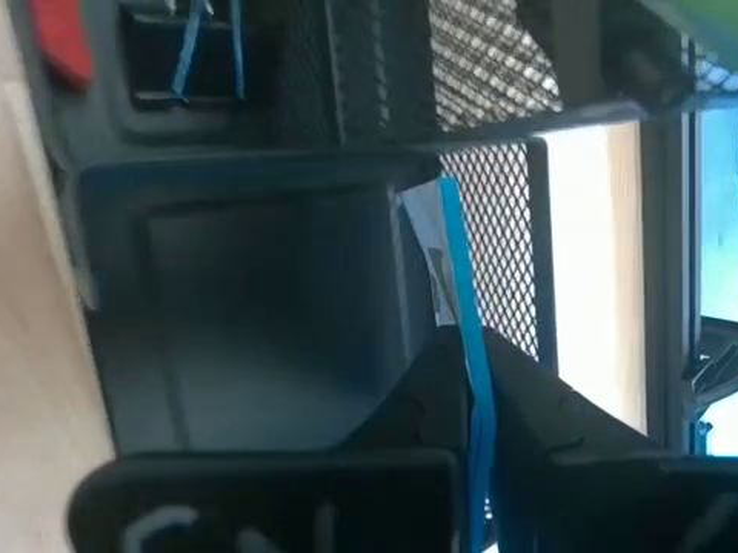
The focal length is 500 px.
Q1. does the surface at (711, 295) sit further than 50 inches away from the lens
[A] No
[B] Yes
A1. [B] Yes

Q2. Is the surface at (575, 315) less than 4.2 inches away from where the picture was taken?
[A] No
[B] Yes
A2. [A] No

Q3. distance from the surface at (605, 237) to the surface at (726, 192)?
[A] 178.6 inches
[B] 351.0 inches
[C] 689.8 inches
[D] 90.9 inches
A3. [D] 90.9 inches

